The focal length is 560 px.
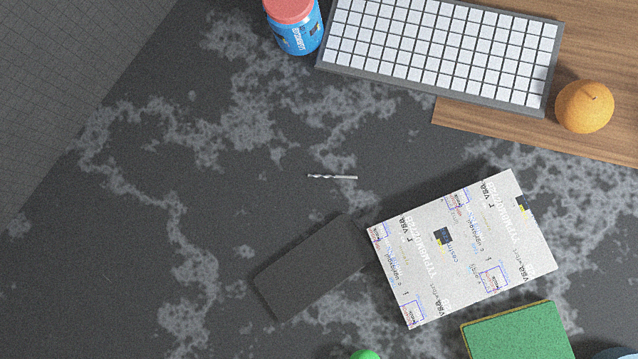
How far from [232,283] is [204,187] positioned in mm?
133

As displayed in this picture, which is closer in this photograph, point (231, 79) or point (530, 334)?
point (530, 334)

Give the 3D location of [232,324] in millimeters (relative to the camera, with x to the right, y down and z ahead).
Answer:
(-111, 186, 719)

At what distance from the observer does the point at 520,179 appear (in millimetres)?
708

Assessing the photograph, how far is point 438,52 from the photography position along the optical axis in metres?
0.72

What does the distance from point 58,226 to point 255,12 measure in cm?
39.9

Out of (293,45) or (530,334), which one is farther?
(293,45)

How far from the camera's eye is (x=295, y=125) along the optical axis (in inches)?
29.42

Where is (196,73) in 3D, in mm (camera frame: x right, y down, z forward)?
(-169, -147, 771)

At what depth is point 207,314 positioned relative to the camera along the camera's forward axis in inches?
28.50

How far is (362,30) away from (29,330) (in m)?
0.60

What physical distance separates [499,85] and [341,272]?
0.31 m

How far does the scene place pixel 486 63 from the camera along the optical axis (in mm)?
717

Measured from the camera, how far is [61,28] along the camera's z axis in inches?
24.80

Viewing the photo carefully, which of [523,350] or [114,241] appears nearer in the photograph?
[523,350]

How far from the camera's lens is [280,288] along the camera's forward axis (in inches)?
27.99

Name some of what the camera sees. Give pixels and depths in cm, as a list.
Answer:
- book (461,248): 67.6 cm
- phone (314,268): 71.0 cm
- keyboard (446,50): 72.2 cm

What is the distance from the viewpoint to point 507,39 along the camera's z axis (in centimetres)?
71.9
